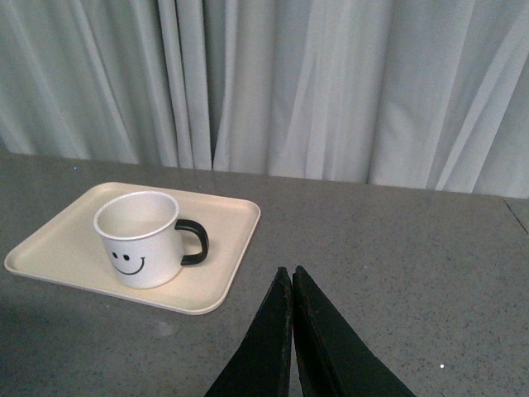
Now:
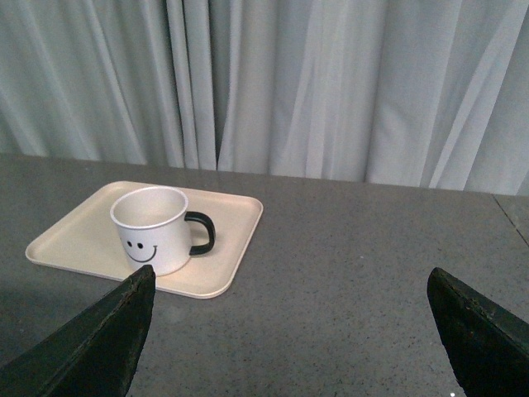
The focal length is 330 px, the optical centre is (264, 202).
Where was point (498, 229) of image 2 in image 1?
[510, 236]
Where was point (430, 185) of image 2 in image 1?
[437, 187]
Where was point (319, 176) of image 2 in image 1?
[320, 177]
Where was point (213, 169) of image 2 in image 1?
[209, 168]
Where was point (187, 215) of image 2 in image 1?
[177, 223]
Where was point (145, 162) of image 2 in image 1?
[136, 161]
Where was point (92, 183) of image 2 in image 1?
[80, 184]
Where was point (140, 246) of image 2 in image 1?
[126, 257]
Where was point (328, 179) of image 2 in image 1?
[329, 181]
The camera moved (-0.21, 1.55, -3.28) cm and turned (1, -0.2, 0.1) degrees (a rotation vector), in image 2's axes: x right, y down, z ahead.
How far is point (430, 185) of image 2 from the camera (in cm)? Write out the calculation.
Match in image 1: (437, 187)
Lens distortion: small
Without the rotation = (437, 187) rotated by (-1, 0.2, -0.1) degrees = (438, 192)
Parallax in x = 438 - 430 = 8 px, too small to triangulate
Depth ≈ 62.0 cm
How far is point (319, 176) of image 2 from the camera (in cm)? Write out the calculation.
Match in image 1: (320, 177)
Lens distortion: small
Without the rotation = (320, 177) rotated by (-1, 0.2, -0.1) degrees = (321, 183)
Parallax in y = 183 - 176 = 7 px, too small to triangulate
Depth ≈ 66.5 cm
